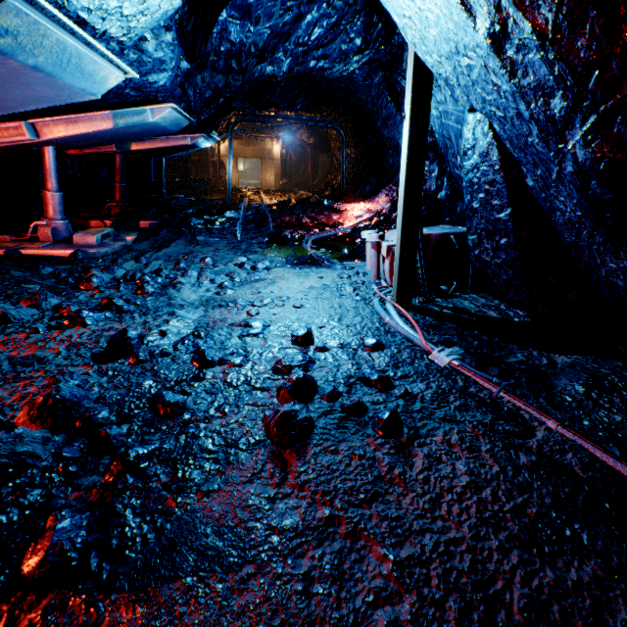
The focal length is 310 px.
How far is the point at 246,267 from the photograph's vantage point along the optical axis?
5199mm

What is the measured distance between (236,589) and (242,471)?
19.9 inches

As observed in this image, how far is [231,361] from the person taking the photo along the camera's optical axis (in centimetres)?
250

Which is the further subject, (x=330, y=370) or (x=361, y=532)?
(x=330, y=370)

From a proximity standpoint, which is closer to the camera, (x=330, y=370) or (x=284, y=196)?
(x=330, y=370)

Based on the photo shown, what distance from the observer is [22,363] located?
219 centimetres

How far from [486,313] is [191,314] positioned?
11.0ft

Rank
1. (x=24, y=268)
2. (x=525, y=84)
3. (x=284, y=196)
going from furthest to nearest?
1. (x=284, y=196)
2. (x=24, y=268)
3. (x=525, y=84)

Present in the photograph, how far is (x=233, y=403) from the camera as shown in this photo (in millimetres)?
2094

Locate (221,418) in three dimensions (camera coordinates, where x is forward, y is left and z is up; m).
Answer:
(1.96, 0.57, -0.66)

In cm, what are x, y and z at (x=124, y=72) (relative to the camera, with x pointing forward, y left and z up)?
(282, 170, 218)

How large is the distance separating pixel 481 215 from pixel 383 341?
1.77 metres

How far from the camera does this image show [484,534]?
1.39 metres

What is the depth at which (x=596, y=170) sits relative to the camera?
1365mm

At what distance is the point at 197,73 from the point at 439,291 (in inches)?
238

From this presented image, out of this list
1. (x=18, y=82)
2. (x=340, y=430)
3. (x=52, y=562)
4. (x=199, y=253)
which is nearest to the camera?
(x=52, y=562)

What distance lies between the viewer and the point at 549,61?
1203 mm

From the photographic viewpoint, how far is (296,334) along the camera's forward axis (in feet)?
9.25

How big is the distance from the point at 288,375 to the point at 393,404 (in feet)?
2.47

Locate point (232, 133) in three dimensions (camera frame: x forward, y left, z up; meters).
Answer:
(13.11, 3.38, 7.52)

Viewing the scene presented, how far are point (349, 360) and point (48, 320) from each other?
8.80 feet

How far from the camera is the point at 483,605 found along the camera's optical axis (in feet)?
3.80
